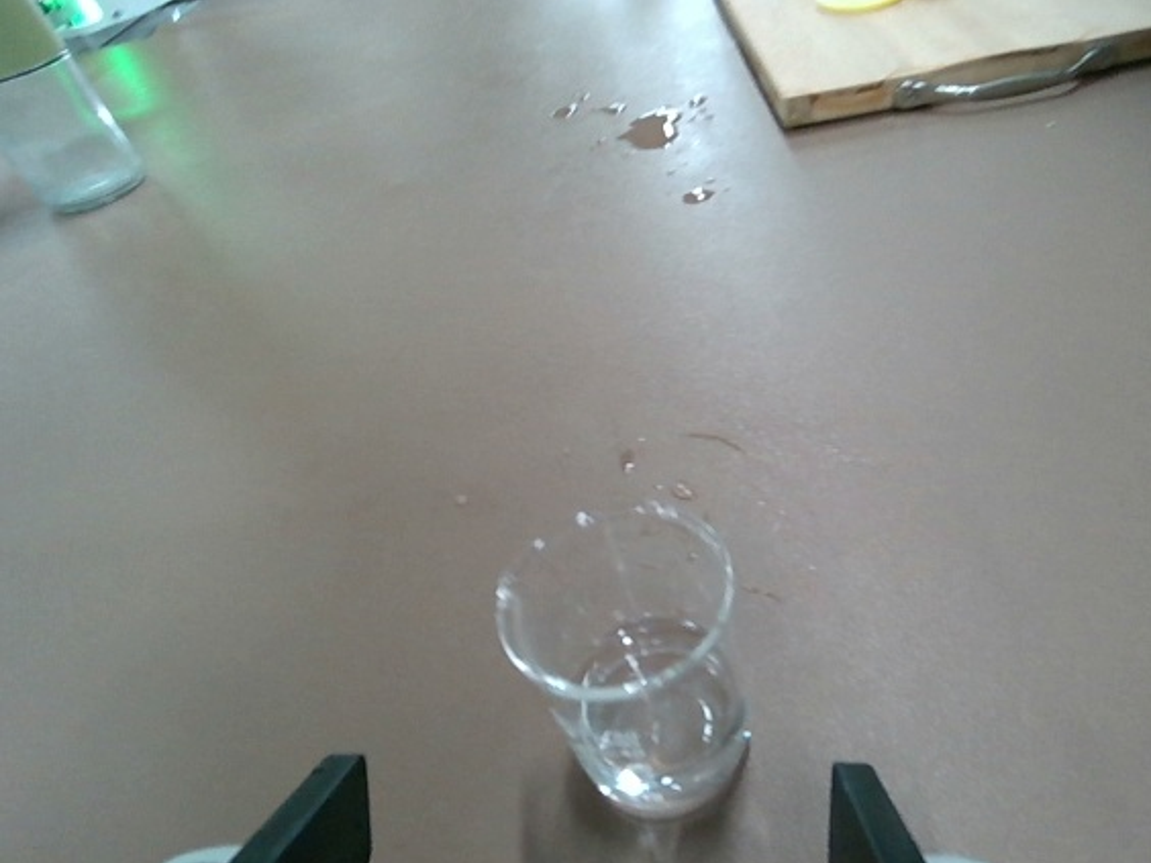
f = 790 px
<question>Looking at the cup at pixel x=615, y=604, how wide is it, in millimeters?</question>
<answer>approx. 58 millimeters</answer>
<question>Checking: how far is the cup at pixel x=615, y=604 from my camera right now, in millimeters?</question>
<answer>approx. 228 millimeters</answer>
